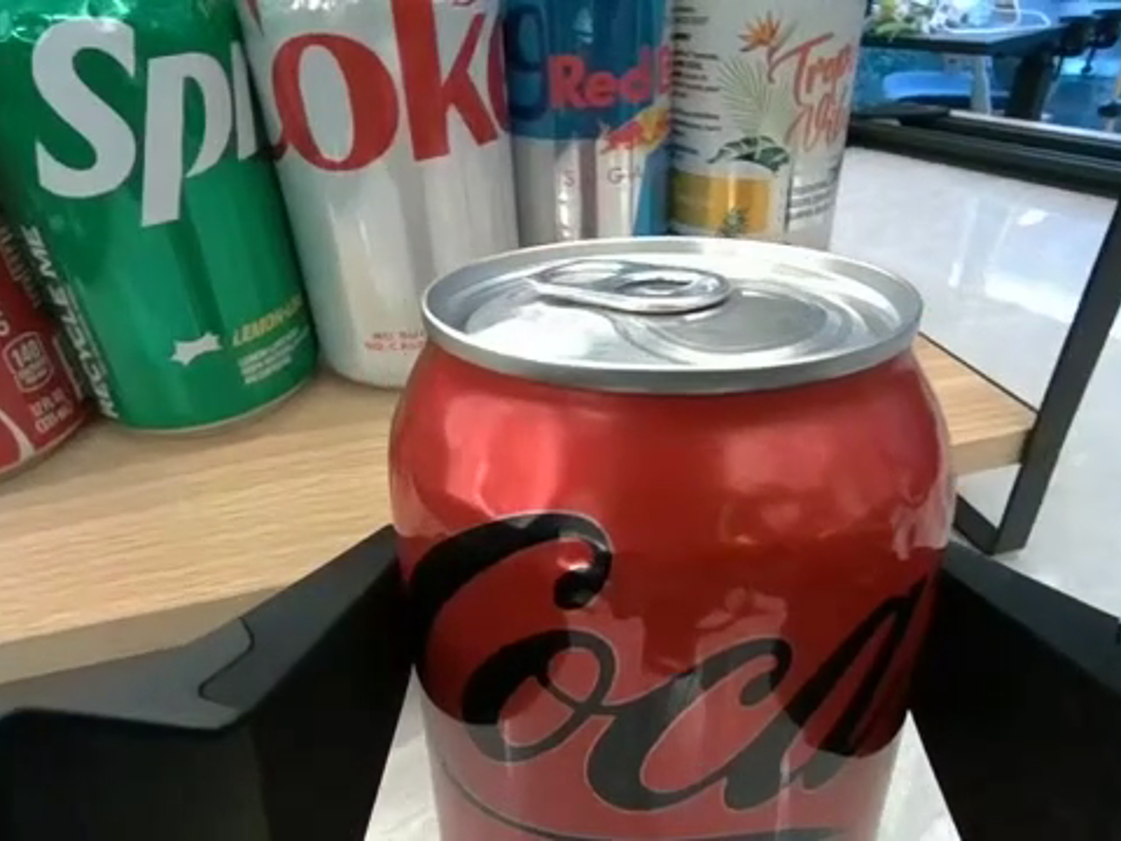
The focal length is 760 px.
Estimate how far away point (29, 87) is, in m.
0.16
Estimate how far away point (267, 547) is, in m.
0.17
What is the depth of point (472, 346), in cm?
7.0
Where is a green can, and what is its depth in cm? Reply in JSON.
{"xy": [103, 85], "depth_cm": 16.0}
